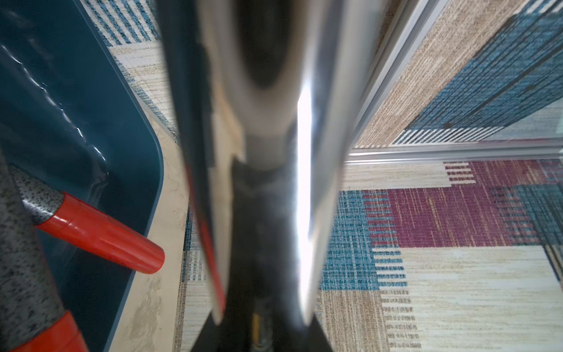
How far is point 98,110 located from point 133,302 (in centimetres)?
26.2

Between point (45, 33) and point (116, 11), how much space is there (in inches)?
4.83

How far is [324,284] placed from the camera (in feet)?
1.73

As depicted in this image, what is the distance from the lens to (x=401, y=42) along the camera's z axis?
0.26 m

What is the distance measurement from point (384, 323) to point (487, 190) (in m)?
0.40

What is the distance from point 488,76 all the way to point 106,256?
0.54 meters

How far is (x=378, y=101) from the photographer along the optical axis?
35.5 centimetres

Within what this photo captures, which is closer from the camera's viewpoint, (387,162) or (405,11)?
(405,11)

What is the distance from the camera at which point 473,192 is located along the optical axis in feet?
1.94

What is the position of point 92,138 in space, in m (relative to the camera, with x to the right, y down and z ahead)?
(-0.199, -0.037, 0.215)

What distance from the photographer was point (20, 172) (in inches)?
4.59

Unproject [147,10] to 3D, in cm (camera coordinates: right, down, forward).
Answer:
(-16.1, -18.6, 24.4)

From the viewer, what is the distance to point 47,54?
159 millimetres

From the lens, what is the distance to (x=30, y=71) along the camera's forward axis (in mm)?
164

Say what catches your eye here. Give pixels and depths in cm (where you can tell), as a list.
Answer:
- box wall [61,93]: 18.1 cm
- shaft [267,111]

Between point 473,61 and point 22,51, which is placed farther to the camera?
point 473,61

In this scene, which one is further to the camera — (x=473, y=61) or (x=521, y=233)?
(x=521, y=233)

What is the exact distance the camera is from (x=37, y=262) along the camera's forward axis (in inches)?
3.66
